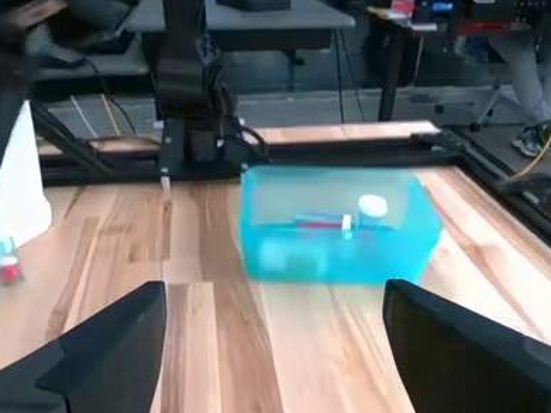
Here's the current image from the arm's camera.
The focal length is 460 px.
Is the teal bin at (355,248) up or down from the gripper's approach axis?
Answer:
down
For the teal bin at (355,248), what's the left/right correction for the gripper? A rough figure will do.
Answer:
0.09 metres to the right
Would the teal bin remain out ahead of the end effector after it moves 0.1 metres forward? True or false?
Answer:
true
